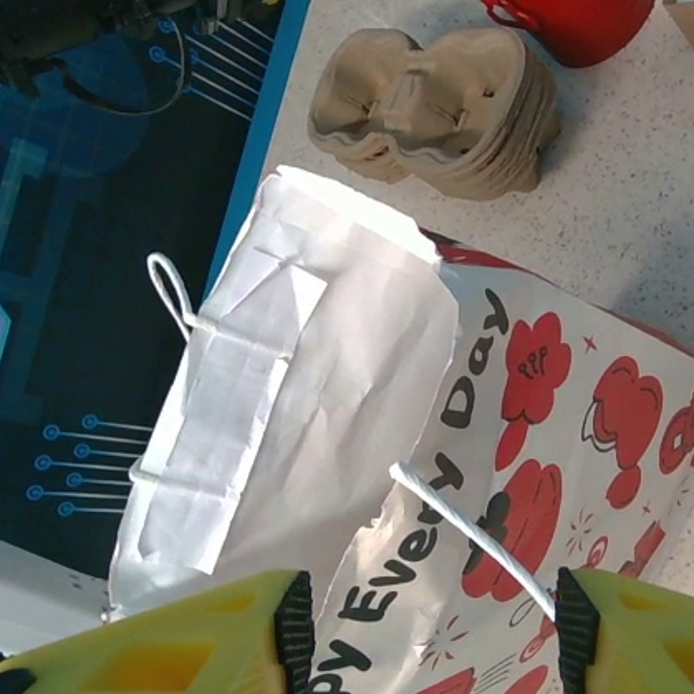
**If you measured from the camera, would the brown cup carrier @ (456, 113) or the bag @ (360, 343) be closer?**
The bag

